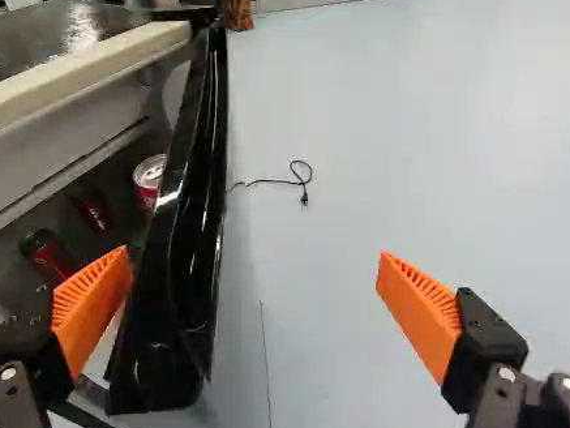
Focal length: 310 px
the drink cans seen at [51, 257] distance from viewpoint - 0.527 meters
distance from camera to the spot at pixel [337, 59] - 2.351 meters
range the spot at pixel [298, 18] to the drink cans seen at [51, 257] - 3.406 meters
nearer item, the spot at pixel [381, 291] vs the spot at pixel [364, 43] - the spot at pixel [381, 291]
